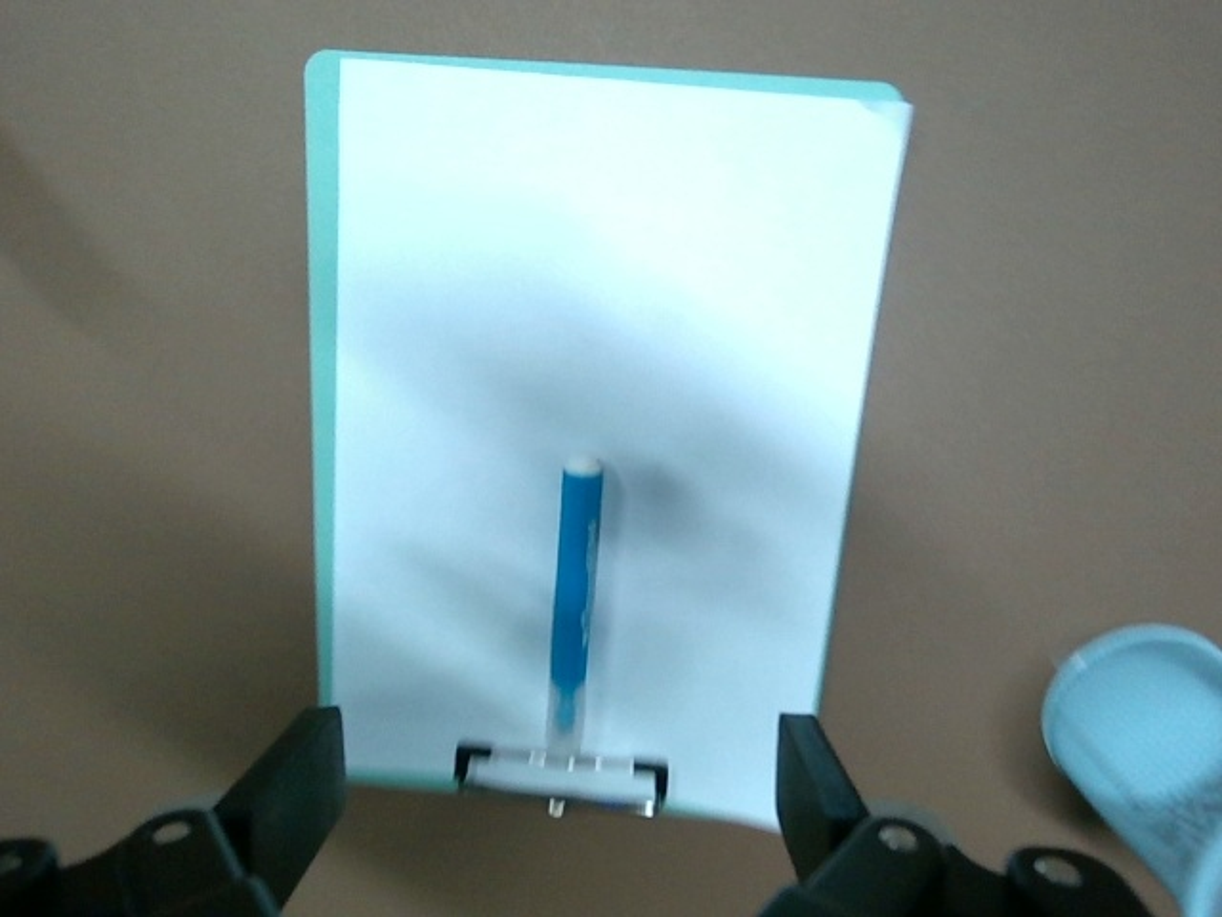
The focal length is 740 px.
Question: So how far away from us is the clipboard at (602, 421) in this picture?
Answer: I'd say 29.7 centimetres.

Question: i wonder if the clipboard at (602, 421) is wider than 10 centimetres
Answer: Yes

